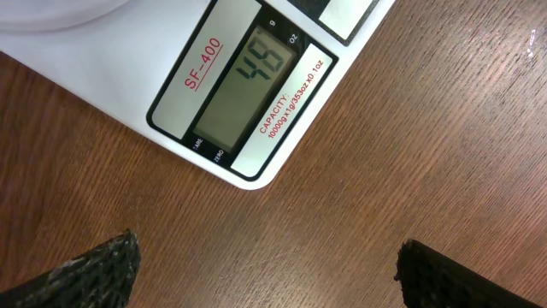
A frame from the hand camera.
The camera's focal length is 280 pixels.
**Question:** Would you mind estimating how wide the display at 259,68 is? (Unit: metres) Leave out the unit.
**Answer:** 0.020

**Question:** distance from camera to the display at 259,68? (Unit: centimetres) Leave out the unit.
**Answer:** 11.7

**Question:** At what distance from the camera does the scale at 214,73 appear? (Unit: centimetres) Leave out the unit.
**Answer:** 11.5

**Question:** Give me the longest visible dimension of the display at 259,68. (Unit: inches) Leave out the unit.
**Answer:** 2.0

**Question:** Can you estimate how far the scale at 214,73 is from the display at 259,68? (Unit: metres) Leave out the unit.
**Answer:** 0.019

